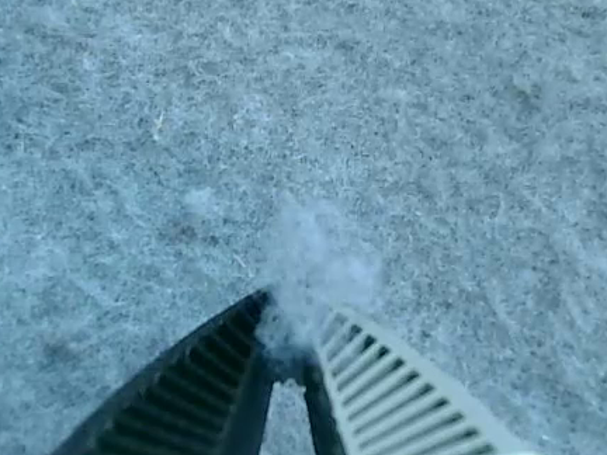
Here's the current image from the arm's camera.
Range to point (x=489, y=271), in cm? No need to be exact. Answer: 15 centimeters
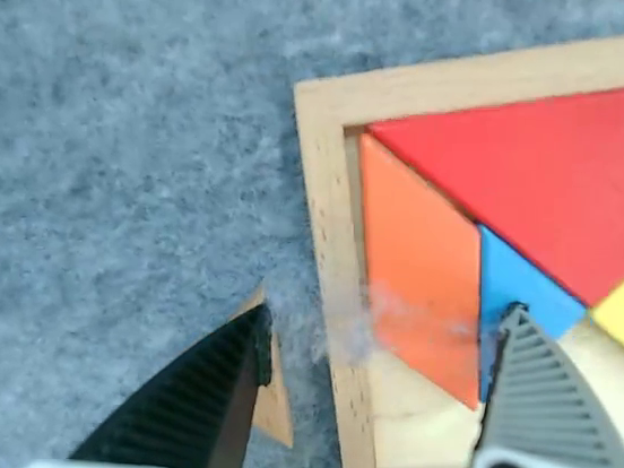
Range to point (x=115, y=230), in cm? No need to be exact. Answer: 12 centimeters
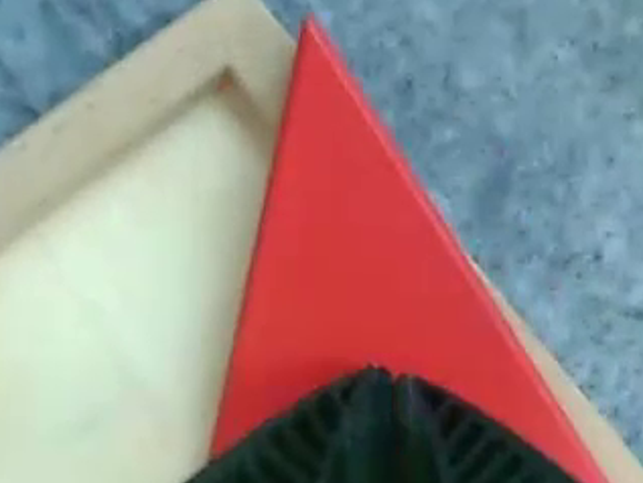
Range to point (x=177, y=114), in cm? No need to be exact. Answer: 13 centimeters
